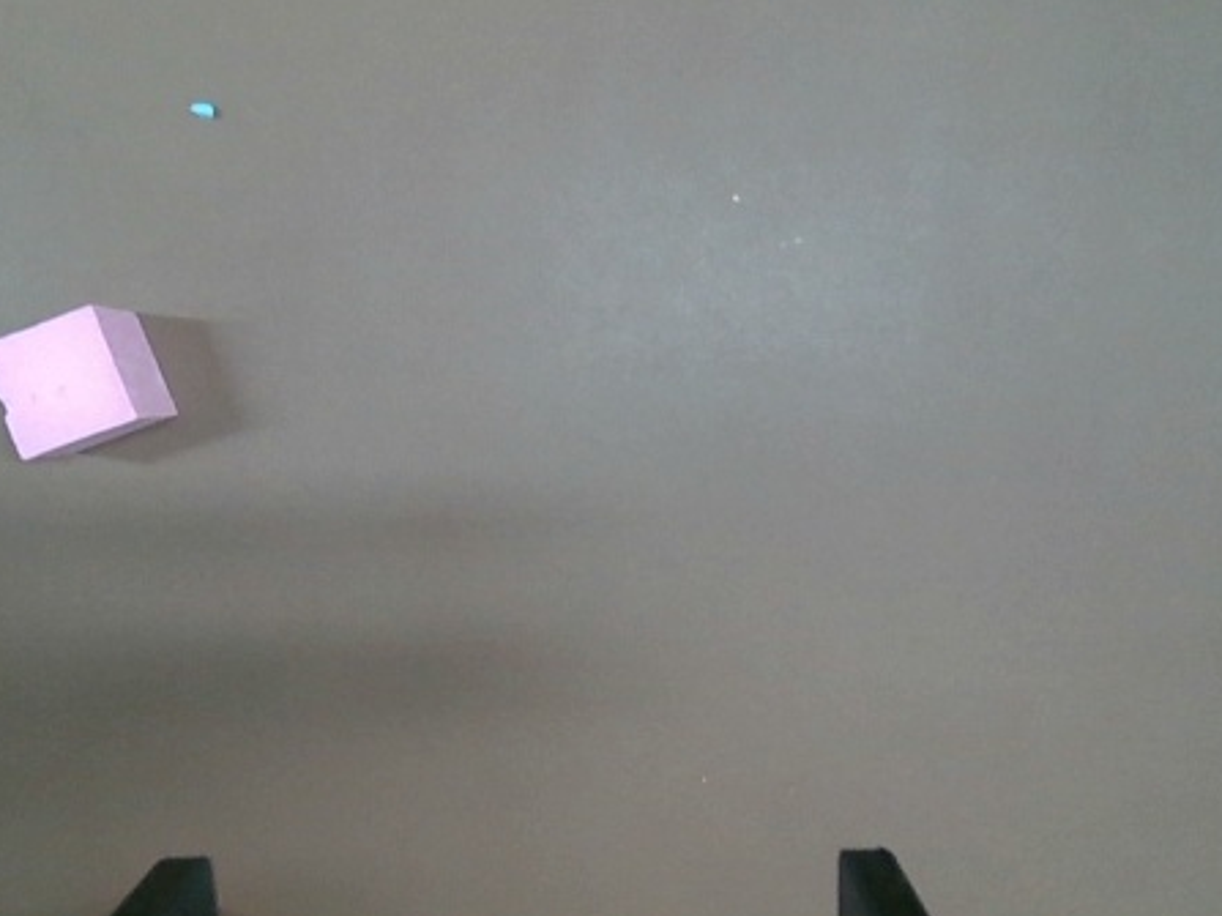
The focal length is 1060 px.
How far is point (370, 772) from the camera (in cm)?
60.1
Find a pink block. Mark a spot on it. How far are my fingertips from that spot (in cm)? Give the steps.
Where the fingertips would meet: pixel (529, 865), depth ≈ 16.4 cm
Pink block: pixel (80, 381), depth ≈ 51.5 cm
Ahead = object depth - fingertip depth = 51.5 - 16.4 = 35.1 cm
Right of the fingertips ≈ -24.3 cm
Down from the fingertips ≈ -10.8 cm
Distance = √(ahead² + right² + down²) = √(35.1² + (-24.3)² + (-10.8)²) = 44.0 cm
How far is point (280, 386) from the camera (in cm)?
57.7
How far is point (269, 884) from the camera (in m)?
0.606
